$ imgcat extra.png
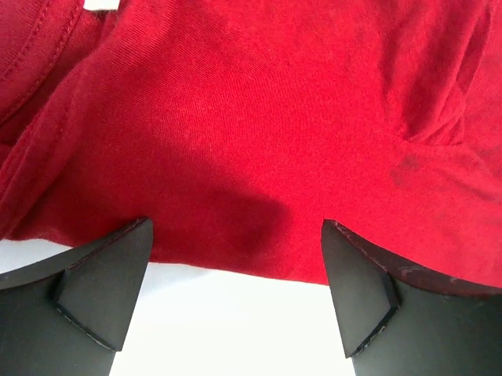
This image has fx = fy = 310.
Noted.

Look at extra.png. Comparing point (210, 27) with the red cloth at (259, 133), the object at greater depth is the red cloth at (259, 133).
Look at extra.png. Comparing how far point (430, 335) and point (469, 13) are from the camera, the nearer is point (430, 335).
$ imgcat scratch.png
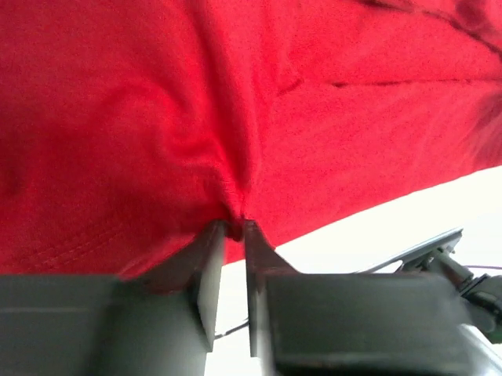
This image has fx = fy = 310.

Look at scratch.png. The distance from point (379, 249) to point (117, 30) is 0.372 metres.
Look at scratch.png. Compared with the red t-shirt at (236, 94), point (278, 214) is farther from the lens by 0.079 metres.
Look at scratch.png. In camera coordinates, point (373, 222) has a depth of 0.327 metres.
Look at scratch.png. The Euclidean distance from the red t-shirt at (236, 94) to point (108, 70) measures 0.049 metres.
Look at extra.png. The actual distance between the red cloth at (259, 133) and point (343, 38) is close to 0.065 metres.
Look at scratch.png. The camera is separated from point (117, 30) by 0.101 metres.
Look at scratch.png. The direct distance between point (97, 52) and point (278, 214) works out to 0.142 metres.
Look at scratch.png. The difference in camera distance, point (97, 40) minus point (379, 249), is -0.282 metres.
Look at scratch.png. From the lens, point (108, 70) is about 0.105 metres away.
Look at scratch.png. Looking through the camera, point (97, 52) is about 0.101 metres away.
